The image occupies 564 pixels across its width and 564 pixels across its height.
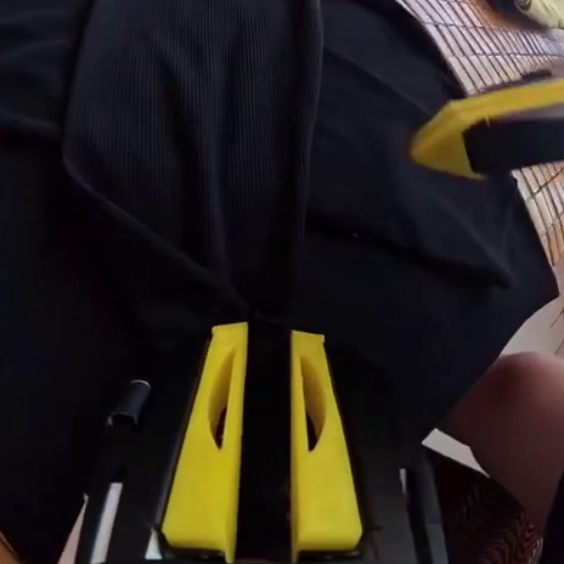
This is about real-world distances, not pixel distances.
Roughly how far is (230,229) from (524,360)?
344mm

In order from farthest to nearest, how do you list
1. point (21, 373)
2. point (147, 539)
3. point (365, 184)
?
point (365, 184), point (21, 373), point (147, 539)

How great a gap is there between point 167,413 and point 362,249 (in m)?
0.15

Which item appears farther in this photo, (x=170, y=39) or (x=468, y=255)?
(x=468, y=255)

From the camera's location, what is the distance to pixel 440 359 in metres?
0.21

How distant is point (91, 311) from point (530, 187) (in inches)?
15.67

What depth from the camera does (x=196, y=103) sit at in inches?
6.66

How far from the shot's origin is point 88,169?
0.15 meters

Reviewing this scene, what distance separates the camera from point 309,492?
63 millimetres

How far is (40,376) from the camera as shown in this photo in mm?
135

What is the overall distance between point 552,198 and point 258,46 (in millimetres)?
349

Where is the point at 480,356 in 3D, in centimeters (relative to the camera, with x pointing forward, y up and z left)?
(22.7, -5.2, -14.9)

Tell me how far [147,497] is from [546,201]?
43.0 centimetres

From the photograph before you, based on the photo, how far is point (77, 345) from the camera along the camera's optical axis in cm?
14.4

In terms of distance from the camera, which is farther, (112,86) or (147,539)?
(112,86)

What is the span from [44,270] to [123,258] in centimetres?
4.1

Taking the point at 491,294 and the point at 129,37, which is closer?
the point at 129,37

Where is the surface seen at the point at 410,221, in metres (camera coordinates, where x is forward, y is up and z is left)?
(0.212, 0.040, -0.082)

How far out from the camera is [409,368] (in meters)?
0.20

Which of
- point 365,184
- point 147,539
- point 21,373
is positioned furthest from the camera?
point 365,184

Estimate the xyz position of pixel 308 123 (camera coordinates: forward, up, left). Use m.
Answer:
(0.189, 0.092, -0.015)

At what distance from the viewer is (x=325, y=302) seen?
0.18 meters

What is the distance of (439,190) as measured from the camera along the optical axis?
9.03 inches
